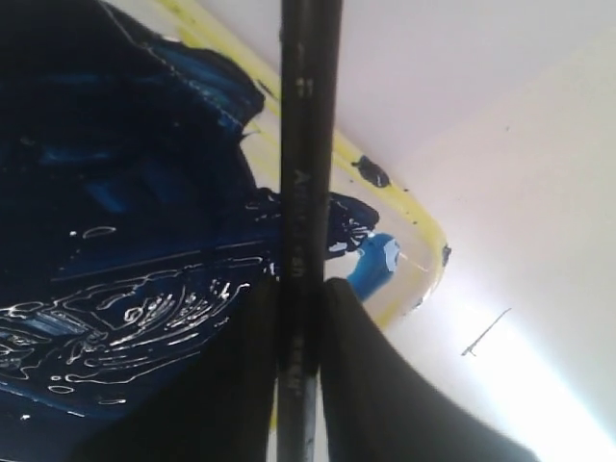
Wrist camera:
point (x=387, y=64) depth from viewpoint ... 16.1 cm
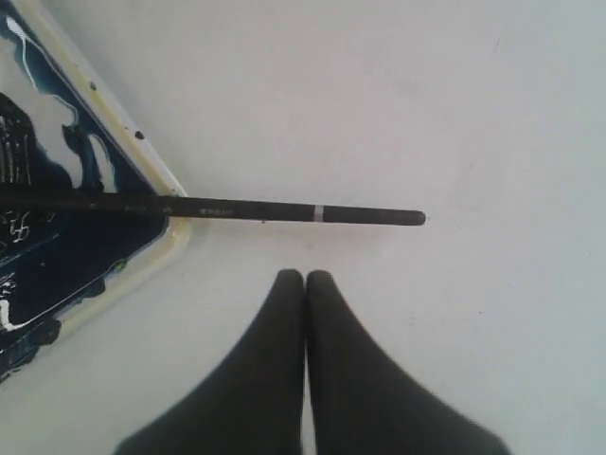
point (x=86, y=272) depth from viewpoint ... 28.9 cm
